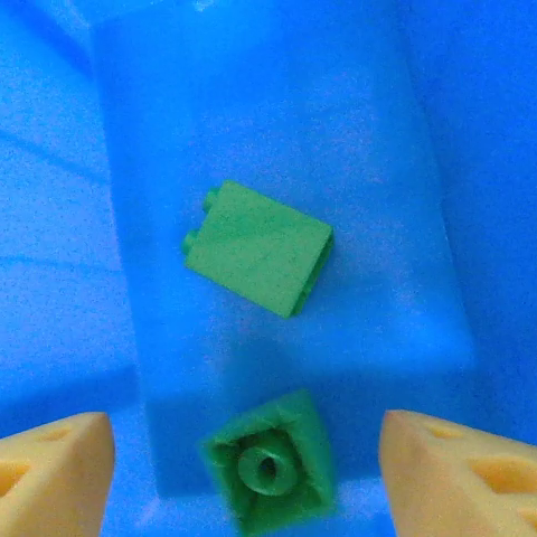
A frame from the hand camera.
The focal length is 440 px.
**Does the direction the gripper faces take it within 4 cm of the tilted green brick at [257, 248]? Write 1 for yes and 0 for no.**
1

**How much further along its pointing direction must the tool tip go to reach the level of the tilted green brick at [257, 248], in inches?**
2.2 in

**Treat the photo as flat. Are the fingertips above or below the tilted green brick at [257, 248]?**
below

